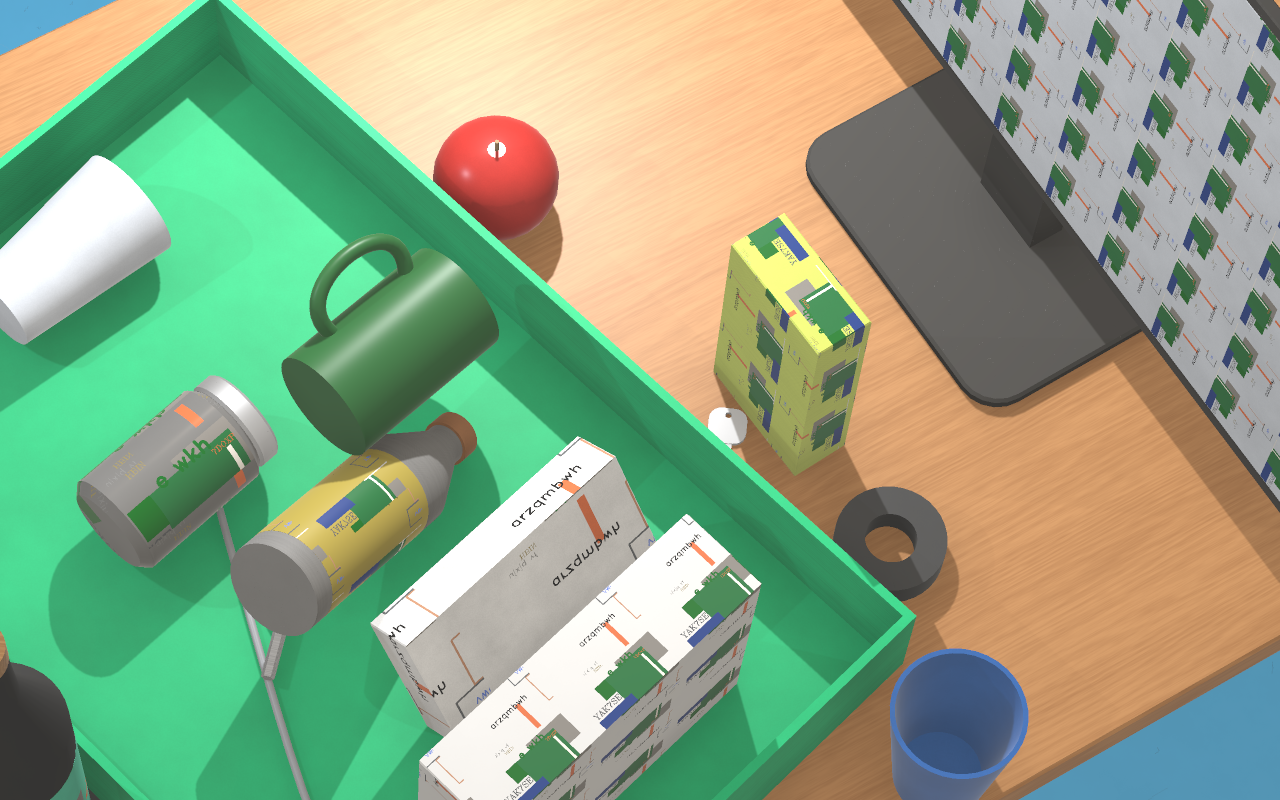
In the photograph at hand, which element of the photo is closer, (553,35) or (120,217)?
(120,217)

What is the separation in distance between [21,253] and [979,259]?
597mm

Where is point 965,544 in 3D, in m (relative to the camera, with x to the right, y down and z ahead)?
(0.199, 0.088, 2.362)

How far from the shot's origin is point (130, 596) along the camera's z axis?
7.606ft

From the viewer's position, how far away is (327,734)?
7.500 feet

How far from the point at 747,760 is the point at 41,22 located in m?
1.496

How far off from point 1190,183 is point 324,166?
0.585 metres

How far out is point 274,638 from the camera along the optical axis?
229.9 centimetres

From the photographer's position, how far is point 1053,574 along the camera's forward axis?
7.728ft

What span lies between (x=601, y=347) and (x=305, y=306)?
20.3 centimetres

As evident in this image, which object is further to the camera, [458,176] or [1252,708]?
[1252,708]

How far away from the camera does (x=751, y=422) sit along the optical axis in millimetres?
2391

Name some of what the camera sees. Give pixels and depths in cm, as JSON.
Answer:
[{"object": "key", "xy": [728, 426], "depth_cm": 238.6}, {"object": "cup", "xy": [77, 248], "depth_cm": 234.5}]

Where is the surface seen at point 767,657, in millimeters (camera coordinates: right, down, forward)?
(77, 155, 2320)

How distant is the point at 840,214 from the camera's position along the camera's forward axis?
8.027 feet

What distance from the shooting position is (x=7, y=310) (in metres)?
2.338

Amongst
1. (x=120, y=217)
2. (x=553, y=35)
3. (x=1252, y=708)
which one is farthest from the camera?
(x=1252, y=708)

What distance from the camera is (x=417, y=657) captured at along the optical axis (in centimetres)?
221.8
